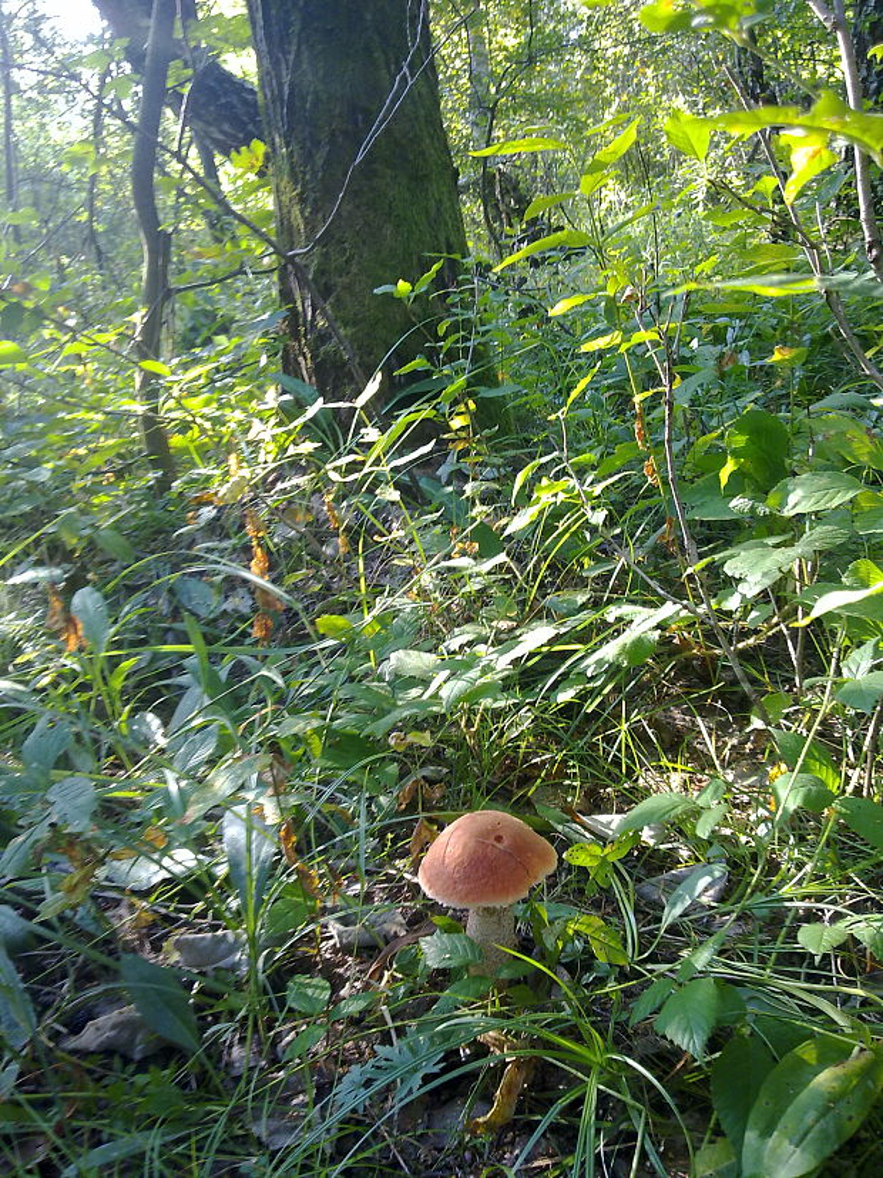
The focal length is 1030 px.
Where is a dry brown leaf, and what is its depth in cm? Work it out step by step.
Location: (504, 1097)
Opposite edges: (477, 1135), (531, 1056)
Span in pixels = sqrt((531 - 477)**2 + (1135 - 1056)**2) = 96 px
True span ~ 6.8 cm
Depth = focal length * true span / span in pixels = 1030 * 6.8 / 96 = 73.0 cm
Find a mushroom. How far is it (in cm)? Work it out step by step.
Location: (486, 875)
Opposite edges: (484, 969), (489, 811)
Span in pixels = sqrt((489 - 484)**2 + (969 - 811)**2) = 158 px
True span ~ 12.2 cm
Depth = focal length * true span / span in pixels = 1030 * 12.2 / 158 = 79.5 cm
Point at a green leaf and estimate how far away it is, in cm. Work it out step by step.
Location: (738, 1083)
Opposite edges: (737, 1154), (748, 1036)
Span in pixels = sqrt((748 - 737)**2 + (1154 - 1036)**2) = 119 px
True span ~ 7.6 cm
Depth = focal length * true span / span in pixels = 1030 * 7.6 / 119 = 65.8 cm
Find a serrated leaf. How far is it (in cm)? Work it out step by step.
Location: (160, 1000)
Opposite edges: (126, 955), (197, 1050)
Span in pixels = sqrt((197 - 126)**2 + (1050 - 955)**2) = 119 px
True span ~ 9.4 cm
Depth = focal length * true span / span in pixels = 1030 * 9.4 / 119 = 81.4 cm
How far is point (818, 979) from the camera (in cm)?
77.5
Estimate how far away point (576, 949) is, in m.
0.819
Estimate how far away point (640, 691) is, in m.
1.059
